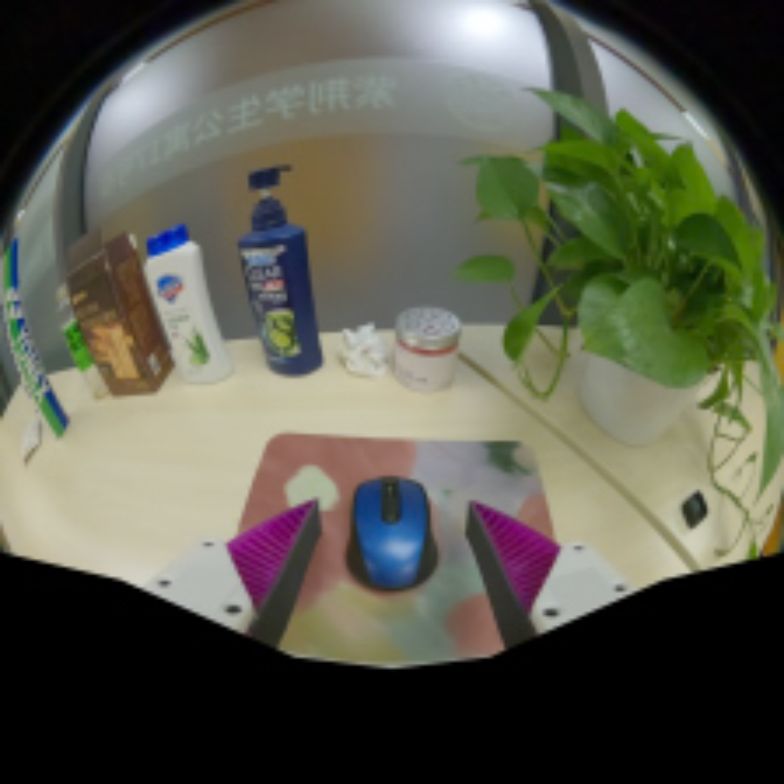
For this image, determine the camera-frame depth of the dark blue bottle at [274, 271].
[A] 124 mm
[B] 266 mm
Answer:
B
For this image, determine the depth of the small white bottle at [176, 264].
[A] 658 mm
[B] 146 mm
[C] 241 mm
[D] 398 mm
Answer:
C
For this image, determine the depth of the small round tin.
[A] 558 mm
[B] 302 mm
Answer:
B
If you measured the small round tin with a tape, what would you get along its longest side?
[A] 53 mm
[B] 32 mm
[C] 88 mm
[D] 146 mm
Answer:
C
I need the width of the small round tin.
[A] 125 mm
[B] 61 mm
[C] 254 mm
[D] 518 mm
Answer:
B
